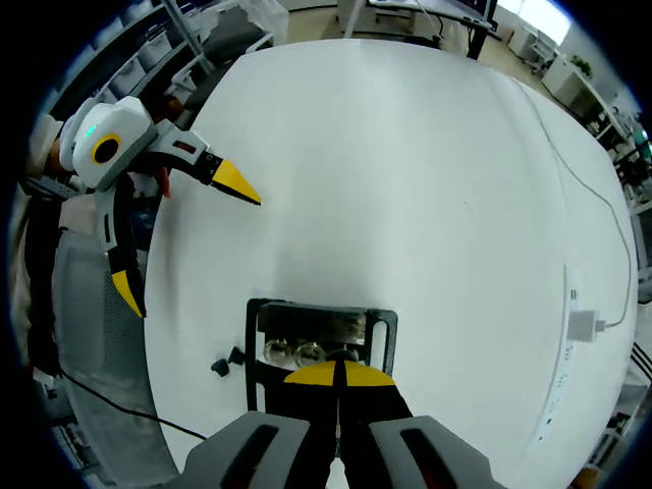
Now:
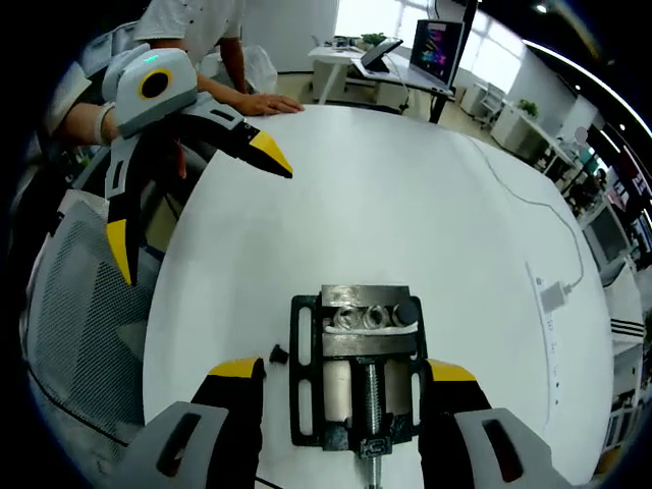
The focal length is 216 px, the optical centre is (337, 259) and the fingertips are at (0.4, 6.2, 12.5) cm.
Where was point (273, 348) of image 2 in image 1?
[232, 350]
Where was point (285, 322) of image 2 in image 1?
[243, 325]
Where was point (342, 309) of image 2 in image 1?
[273, 343]
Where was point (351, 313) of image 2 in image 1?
[283, 349]
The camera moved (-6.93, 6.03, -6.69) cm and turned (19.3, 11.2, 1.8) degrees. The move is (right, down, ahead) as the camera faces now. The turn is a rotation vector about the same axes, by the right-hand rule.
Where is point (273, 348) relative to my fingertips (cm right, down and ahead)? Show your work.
Match in image 1: (232, 350)
Lens distortion: too large to triangulate
Estimated depth ≈ 18.7 cm
Right of the camera ≈ -6.1 cm
Down from the camera ≈ 8.5 cm
Offset = (right, down, depth) - fingertips = (-6.1, 8.5, 18.7) - (0.4, 6.2, 12.5) = (-6.5, 2.3, 6.2) cm
Would the fingertips close on that exact spot? no
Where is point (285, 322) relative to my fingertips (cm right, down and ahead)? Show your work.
Match in image 1: (243, 325)
Lens distortion: too large to triangulate
Estimated depth ≈ 20.3 cm
Right of the camera ≈ -5.1 cm
Down from the camera ≈ 6.2 cm
Offset = (right, down, depth) - fingertips = (-5.1, 6.2, 20.3) - (0.4, 6.2, 12.5) = (-5.5, 0.0, 7.8) cm
Would the fingertips close on that exact spot? no
